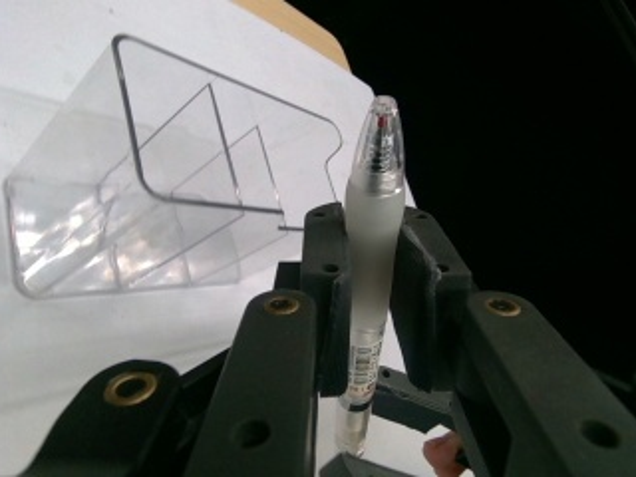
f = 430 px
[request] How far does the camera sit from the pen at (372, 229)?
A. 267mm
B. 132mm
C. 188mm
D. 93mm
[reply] D.
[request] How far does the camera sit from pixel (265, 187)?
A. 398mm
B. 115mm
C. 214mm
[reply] C.
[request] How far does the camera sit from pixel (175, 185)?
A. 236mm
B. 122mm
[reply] A.
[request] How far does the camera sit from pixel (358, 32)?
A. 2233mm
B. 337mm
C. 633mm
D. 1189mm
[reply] D.
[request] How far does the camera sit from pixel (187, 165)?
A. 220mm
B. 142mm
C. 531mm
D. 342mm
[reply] A.
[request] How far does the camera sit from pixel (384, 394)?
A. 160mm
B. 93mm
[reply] A.
